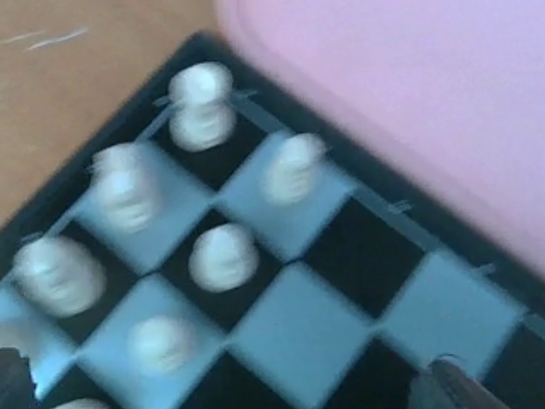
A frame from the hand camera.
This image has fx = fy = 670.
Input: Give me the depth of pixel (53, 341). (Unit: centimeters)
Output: 19.9
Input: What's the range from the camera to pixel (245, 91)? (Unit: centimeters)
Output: 22.9
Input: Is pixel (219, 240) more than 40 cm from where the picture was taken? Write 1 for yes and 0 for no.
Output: 0
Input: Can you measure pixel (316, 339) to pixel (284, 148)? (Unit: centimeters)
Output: 5.8
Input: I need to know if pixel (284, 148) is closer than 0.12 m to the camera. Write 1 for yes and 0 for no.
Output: 0
